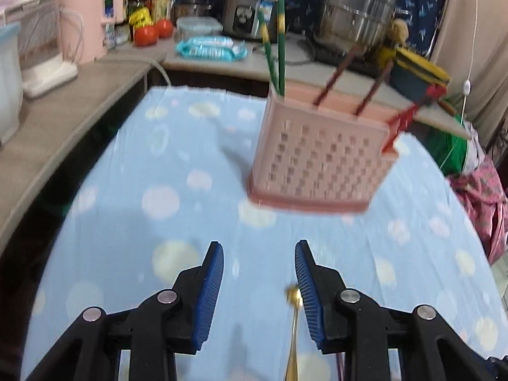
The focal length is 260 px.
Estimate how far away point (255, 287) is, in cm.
25.7
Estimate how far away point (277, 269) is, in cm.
27.6
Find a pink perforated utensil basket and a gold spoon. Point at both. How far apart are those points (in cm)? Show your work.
Pink perforated utensil basket: at (319, 160), depth: about 29.1 cm
Gold spoon: at (296, 304), depth: about 24.9 cm
Gap across the image: about 15.7 cm
Depth gap = 29.1 - 24.9 = 4.2 cm
Straight-line distance = sqrt(gap across the image^2 + depth gap^2) = sqrt(15.7^2 + 4.2^2) = 16.3 cm
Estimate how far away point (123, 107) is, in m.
0.471
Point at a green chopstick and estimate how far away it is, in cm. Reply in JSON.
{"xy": [265, 38], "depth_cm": 25.5}
